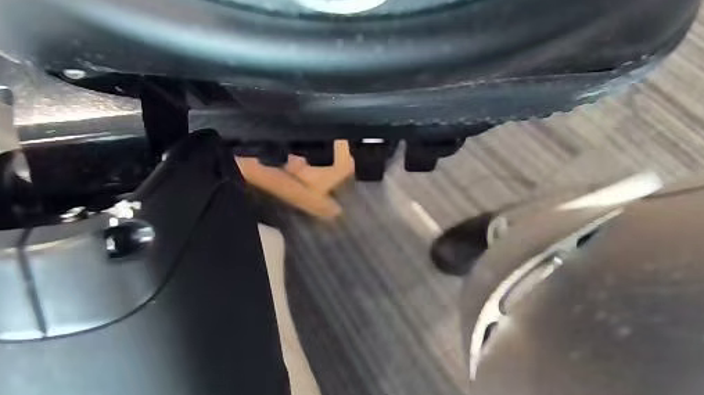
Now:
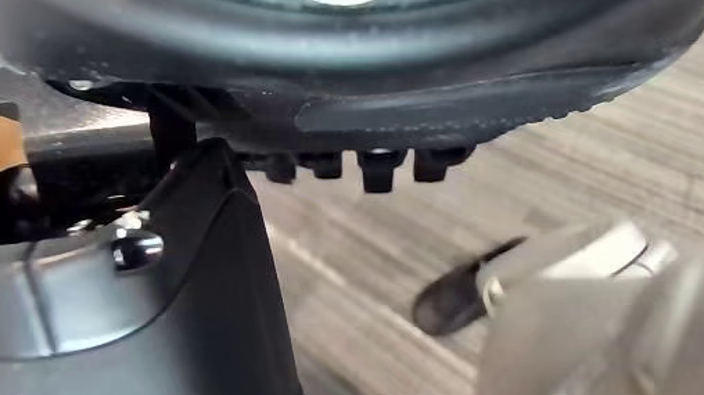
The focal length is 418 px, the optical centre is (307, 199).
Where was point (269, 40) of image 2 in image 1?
moved
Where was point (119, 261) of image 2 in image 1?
moved
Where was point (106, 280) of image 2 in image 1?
moved
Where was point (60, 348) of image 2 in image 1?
moved
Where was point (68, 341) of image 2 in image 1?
moved
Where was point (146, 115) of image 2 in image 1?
moved
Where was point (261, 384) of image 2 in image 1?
on the gripper
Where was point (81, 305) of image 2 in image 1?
moved
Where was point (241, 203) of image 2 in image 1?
on the gripper
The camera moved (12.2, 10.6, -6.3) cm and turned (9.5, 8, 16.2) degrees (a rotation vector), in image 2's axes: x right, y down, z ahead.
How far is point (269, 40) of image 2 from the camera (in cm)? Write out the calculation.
Match in image 1: it moved, so can't triangulate
Estimated depth ≈ 4.9 cm
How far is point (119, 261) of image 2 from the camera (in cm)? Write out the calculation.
Match in image 1: it moved, so can't triangulate
Estimated depth ≈ 5.0 cm
